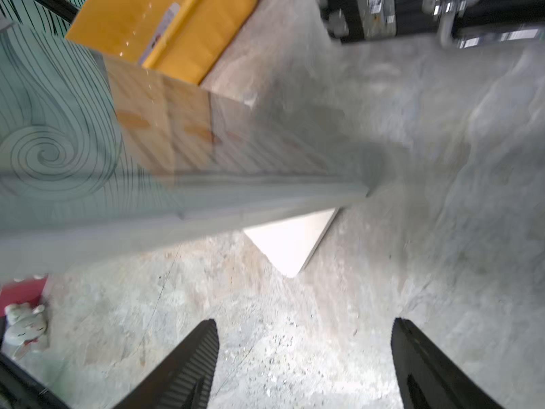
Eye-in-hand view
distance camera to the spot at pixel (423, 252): 16.5 cm
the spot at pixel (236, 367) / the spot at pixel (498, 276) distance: 23.4 cm
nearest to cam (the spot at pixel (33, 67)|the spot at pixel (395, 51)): the spot at pixel (33, 67)
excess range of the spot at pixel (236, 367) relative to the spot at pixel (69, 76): 11.4 cm
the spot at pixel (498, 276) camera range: 14.0 cm
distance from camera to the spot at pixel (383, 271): 17.7 cm
